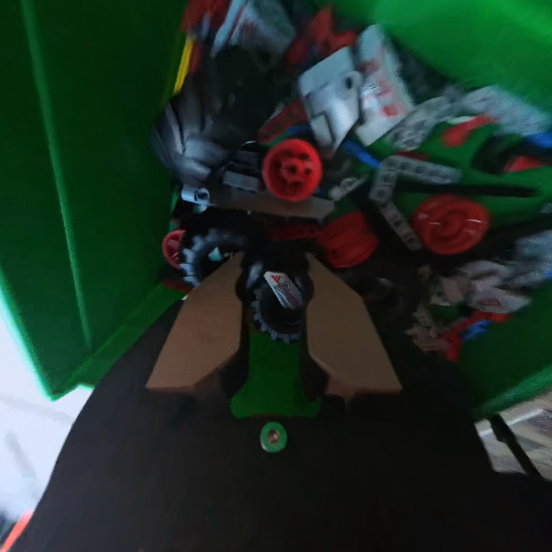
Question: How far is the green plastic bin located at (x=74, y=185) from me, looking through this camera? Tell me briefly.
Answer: Looks like 8.9 cm.

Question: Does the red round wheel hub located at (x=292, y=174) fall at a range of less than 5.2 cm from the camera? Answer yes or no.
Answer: No.

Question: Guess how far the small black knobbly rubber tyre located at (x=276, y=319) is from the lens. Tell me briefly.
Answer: It's about 15.2 cm away.

